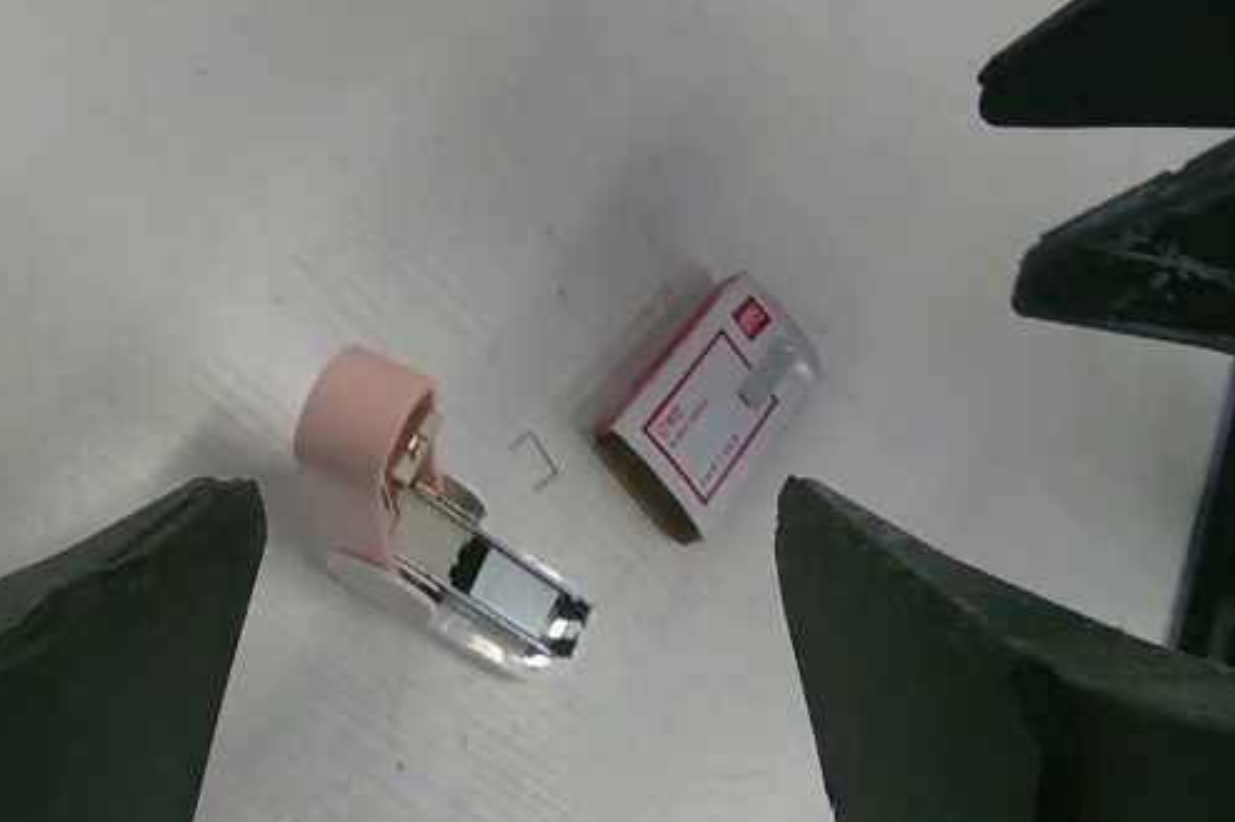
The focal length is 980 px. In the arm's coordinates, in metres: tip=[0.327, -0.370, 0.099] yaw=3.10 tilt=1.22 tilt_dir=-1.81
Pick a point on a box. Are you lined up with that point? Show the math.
Box: pixel (688, 435)
Going straight down, the gripper lands at: (386, 541)
Offset right in the picture ≈ 0.084 m
Offset up in the picture ≈ 0.035 m
Picture right, in the arm's axes = (cos(yaw), sin(yaw)) = (cos(3.10), sin(3.10)) = (-0.999, 0.042)
Picture up, in the arm's axes = (-sin(yaw), cos(yaw)) = (-0.042, -0.999)
Move = offset right × picture right + offset up × picture up = 0.084 × (-0.999, 0.042) + 0.035 × (-0.042, -0.999) = (-0.085, -0.031) m
Target = tip + move = (0.327, -0.370) + (-0.085, -0.031) = (0.242, -0.401) m
Length of the move = √((-0.085)² + (-0.031)²) = 0.090 m
Lined up (within 0.02 m)? 0.090 ≥ 0.02, so no
